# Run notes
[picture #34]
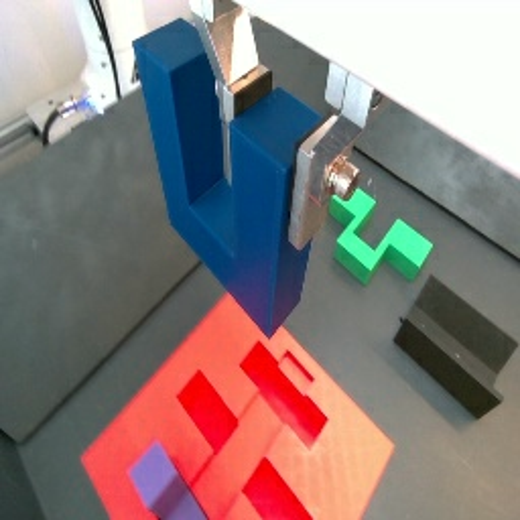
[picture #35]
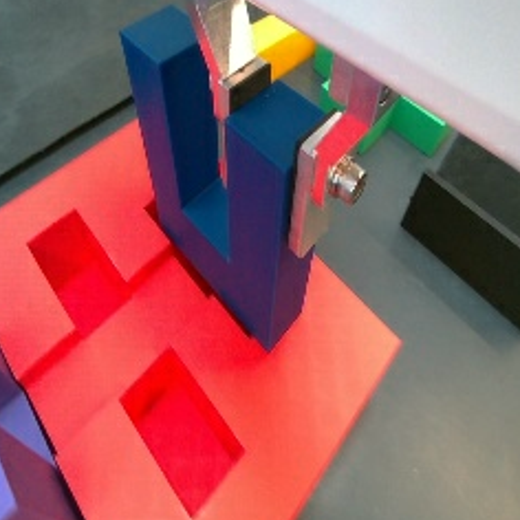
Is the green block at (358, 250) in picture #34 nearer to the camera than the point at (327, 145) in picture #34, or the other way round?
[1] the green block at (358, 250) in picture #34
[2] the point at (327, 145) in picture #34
2
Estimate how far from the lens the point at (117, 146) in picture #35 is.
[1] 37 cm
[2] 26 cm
2
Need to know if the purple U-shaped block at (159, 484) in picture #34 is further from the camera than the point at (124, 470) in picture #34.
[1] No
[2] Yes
1
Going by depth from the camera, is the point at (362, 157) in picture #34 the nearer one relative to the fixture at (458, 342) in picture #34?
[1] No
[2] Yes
1
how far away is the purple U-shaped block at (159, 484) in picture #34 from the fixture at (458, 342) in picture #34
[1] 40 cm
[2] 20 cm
1
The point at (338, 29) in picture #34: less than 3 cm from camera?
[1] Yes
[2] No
2
